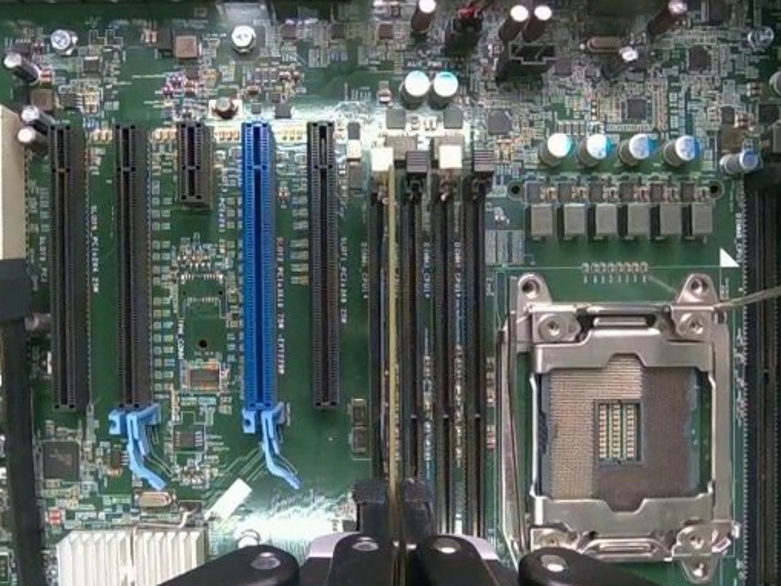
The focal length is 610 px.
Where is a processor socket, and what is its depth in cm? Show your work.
Position in the image: (616, 431)
Edge pixels: (502, 430), (730, 426)
Size in the image = √((730 − 502)² + (430 − 426)²) = 228 px
True size ≈ 7.7 cm
Distance = focal length × true size / size in the image = 610 × 7.7 / 228 = 20.6 cm
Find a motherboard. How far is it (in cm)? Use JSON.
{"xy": [215, 270], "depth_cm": 20.0}
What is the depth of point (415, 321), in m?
0.198
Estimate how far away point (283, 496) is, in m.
0.200
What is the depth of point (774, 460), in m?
0.201
